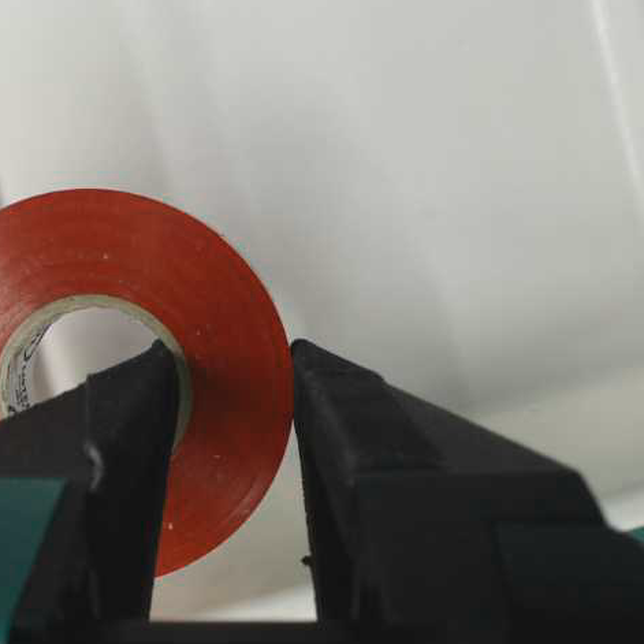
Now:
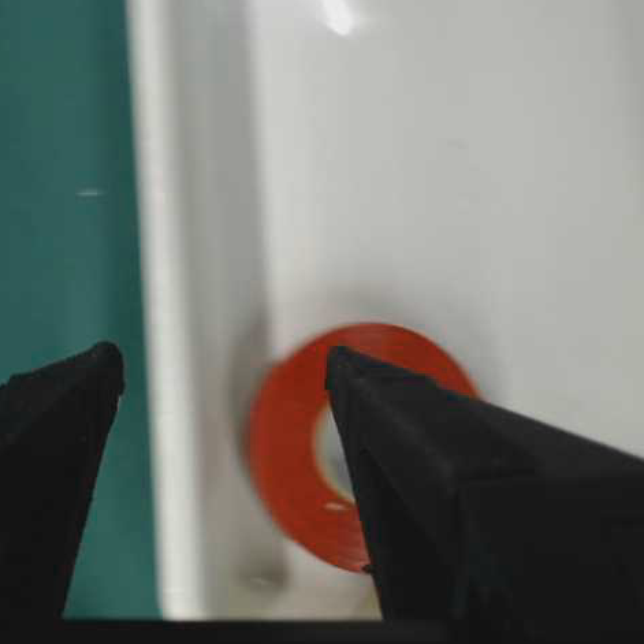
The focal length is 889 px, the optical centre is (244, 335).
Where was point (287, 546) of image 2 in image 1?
hidden
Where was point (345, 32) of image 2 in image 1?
out of view
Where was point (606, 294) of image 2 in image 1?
[452, 64]
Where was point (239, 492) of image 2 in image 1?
hidden
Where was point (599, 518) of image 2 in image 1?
on the gripper
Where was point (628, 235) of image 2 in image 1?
out of view
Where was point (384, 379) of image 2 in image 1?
on the gripper
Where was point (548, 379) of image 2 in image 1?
[390, 196]
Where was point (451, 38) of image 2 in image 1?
out of view
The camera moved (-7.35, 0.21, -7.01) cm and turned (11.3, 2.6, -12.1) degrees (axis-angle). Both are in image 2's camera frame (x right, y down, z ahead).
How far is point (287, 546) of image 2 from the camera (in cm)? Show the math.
Match in image 1: hidden, so can't triangulate
Depth ≈ 27.8 cm
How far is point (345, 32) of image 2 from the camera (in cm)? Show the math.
Match in image 1: out of view, so can't triangulate
Depth ≈ 30.4 cm
